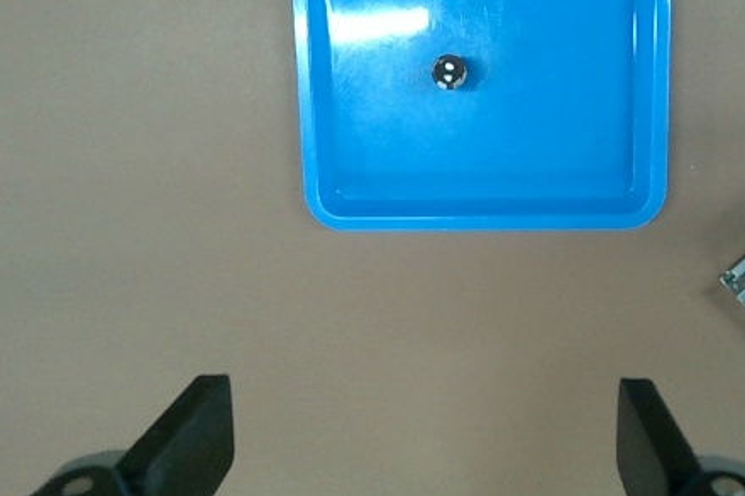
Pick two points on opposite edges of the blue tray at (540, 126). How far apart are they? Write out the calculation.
Real span ≈ 33.5 cm
Edge pixels: (299, 81), (668, 79)
Apparent span = sqrt((668 - 299)^2 + (81 - 79)^2) = 369 px
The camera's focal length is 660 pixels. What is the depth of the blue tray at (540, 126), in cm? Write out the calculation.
Depth = focal length * real span / apparent span = 660 * 33.5 / 369 = 59.9 cm
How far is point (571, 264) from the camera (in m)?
0.647
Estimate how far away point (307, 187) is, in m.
0.624
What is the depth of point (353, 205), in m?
0.635
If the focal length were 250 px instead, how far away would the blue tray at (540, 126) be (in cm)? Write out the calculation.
Depth = focal length * real span / apparent span = 250 * 33.5 / 369 = 22.7 cm
